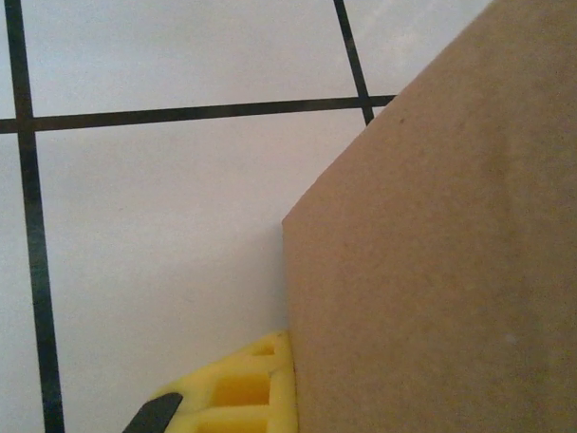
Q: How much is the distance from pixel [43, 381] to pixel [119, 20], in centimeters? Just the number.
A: 9.8
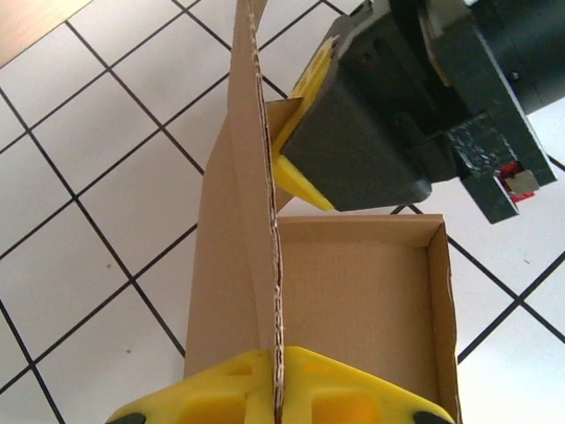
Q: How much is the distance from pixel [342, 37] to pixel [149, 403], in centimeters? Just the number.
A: 13.2
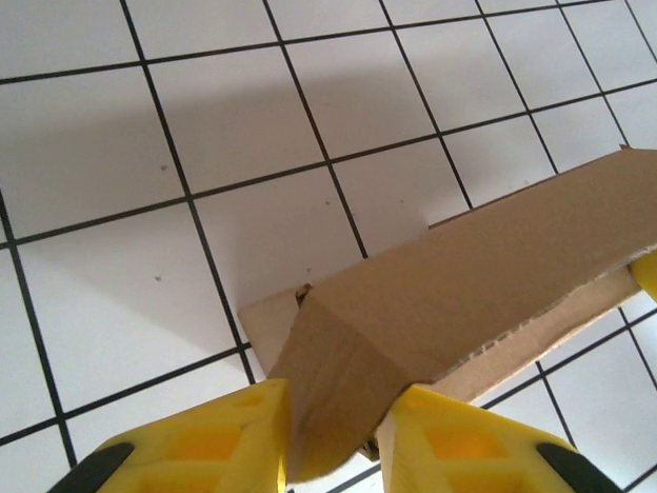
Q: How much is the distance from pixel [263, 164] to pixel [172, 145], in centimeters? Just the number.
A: 6.0
